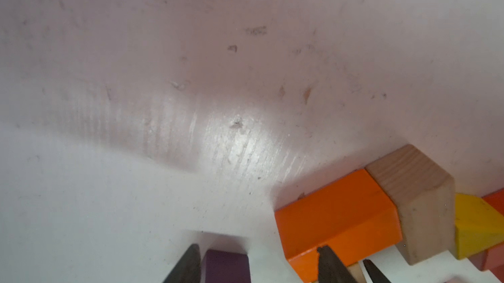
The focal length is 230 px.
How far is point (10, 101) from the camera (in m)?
0.087
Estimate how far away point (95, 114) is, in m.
0.094
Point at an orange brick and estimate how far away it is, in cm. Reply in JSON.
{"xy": [346, 217], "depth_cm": 11.4}
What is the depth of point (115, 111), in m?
0.095
